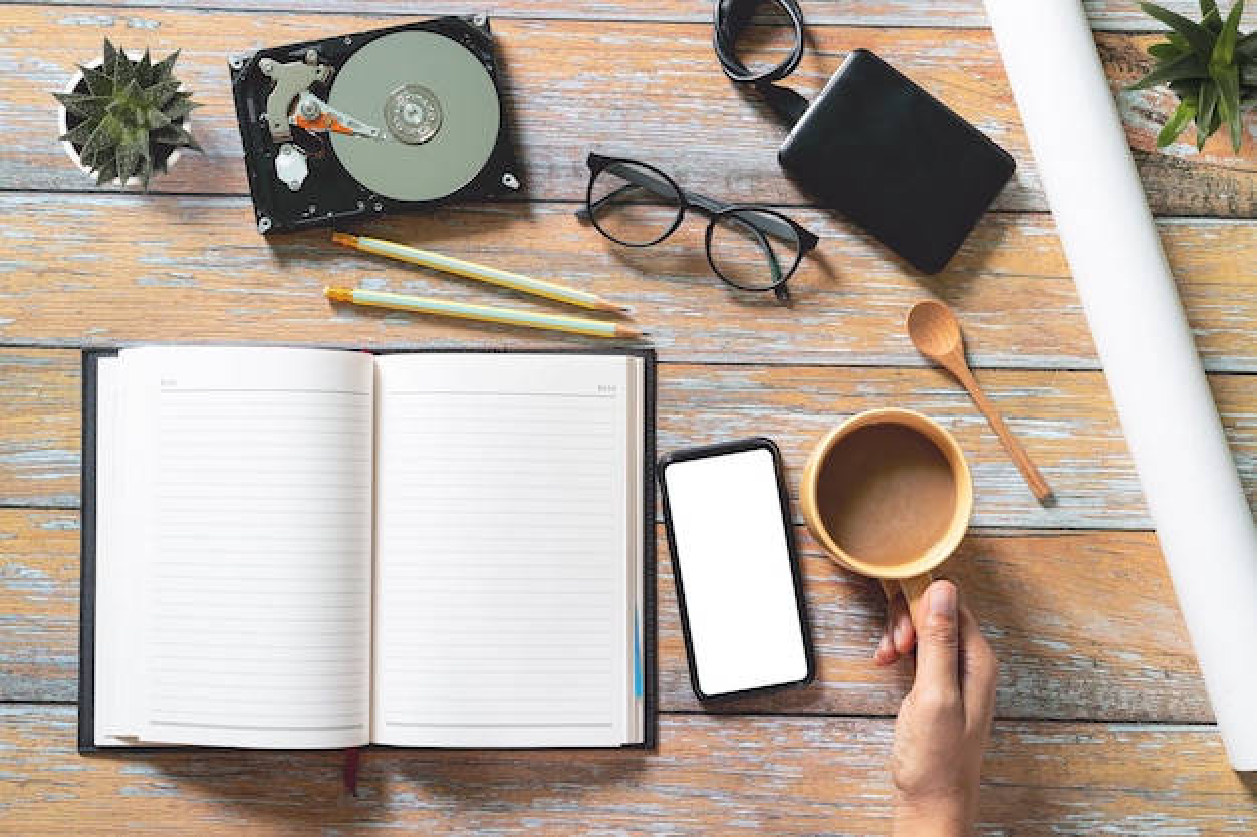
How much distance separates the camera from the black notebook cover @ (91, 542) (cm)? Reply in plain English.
Relative to the camera, the black notebook cover @ (91, 542) sits at a depth of 107.8 centimeters.

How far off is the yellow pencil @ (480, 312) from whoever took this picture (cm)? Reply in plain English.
The photo places the yellow pencil @ (480, 312) at a depth of 109.3 centimeters.

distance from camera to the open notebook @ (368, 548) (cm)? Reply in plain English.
Looking through the camera, the open notebook @ (368, 548) is about 106.2 centimeters away.

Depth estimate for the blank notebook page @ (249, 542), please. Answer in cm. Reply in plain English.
The blank notebook page @ (249, 542) appears at a camera distance of 104.5 centimeters.

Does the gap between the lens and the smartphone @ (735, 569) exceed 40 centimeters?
yes

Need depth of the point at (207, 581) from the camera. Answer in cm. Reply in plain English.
Along the camera's viewing axis, the point at (207, 581) is 104.7 centimeters out.

